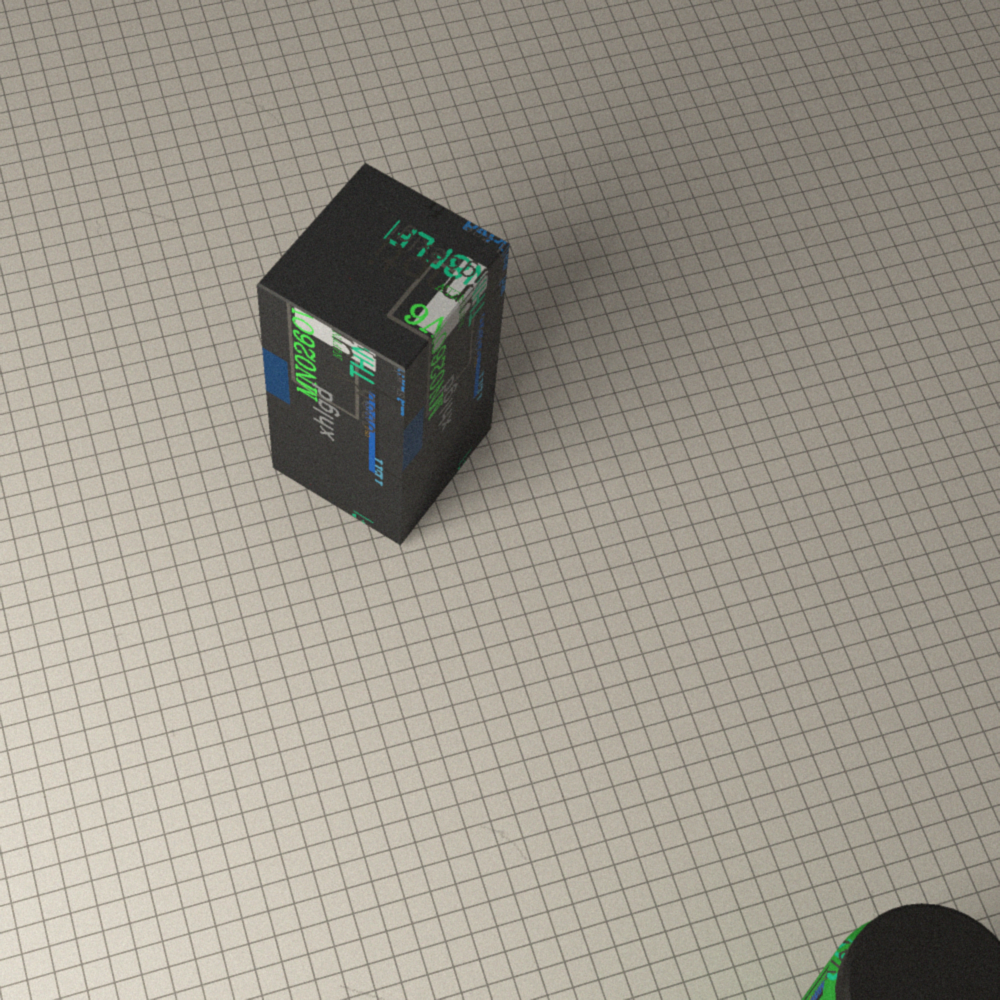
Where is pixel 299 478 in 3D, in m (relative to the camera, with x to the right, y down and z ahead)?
(-0.084, -0.009, 0.832)

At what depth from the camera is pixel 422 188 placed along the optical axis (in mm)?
916

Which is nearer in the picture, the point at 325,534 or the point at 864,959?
the point at 864,959

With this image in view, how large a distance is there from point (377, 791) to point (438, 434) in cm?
14.2

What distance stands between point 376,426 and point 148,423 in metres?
0.139

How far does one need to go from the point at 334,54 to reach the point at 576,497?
264mm

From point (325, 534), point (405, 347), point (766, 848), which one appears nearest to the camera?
point (405, 347)

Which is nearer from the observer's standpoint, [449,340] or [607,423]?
[449,340]

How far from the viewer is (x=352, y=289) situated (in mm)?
723

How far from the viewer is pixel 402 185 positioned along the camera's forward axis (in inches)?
29.43

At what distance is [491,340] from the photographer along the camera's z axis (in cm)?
78.4

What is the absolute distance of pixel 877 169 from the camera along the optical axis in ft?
3.073

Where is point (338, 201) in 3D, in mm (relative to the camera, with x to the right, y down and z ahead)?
(-60, -111, 742)

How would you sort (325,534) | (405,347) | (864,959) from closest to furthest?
1. (864,959)
2. (405,347)
3. (325,534)

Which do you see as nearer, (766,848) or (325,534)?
(766,848)

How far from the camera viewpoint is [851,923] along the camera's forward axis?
758 millimetres

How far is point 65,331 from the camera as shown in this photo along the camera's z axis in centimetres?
86.8

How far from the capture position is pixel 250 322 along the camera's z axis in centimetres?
87.5

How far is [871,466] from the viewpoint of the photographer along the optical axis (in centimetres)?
85.7

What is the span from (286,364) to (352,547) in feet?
0.326

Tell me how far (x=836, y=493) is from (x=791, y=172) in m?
0.172

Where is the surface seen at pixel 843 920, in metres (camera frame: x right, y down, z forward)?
(0.131, 0.160, 0.759)

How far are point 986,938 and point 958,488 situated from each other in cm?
25.2
